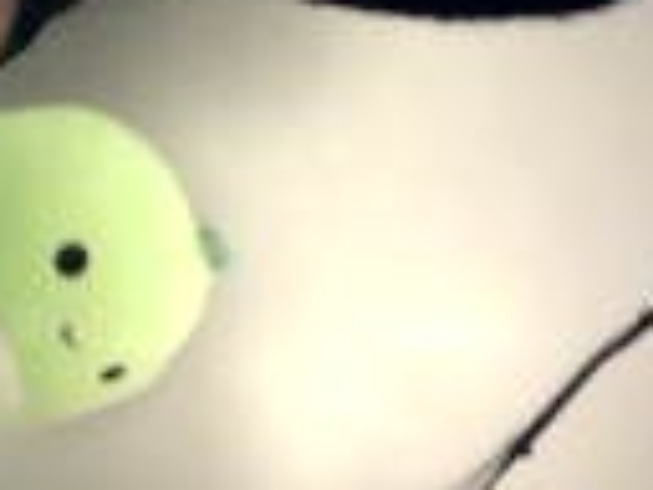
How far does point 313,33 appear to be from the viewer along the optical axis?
22.1 centimetres

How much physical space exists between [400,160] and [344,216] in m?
0.046

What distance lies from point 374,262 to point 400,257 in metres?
0.015

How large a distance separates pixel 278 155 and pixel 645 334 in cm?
32.4

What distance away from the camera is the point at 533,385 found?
25.7 centimetres

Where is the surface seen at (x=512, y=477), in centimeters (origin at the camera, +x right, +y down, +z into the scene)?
(13.9, 16.8, 25.6)

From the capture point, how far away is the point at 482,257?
0.244 m

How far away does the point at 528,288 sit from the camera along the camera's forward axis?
252mm

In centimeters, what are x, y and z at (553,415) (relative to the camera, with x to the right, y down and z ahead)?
(16.1, 11.6, 24.9)

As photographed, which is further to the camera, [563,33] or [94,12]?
[563,33]

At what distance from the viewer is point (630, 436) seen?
287 millimetres

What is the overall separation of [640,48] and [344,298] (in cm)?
34.6

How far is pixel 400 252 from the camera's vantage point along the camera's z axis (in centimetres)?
23.2

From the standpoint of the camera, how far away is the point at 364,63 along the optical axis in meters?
0.227

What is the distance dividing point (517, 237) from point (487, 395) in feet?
0.344

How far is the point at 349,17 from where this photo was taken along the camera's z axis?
0.225 meters

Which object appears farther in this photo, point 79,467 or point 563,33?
point 563,33

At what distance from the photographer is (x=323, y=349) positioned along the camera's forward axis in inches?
8.85

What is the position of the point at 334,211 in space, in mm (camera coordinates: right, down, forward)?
(4, -18, 224)

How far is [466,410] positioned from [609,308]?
14.4 centimetres
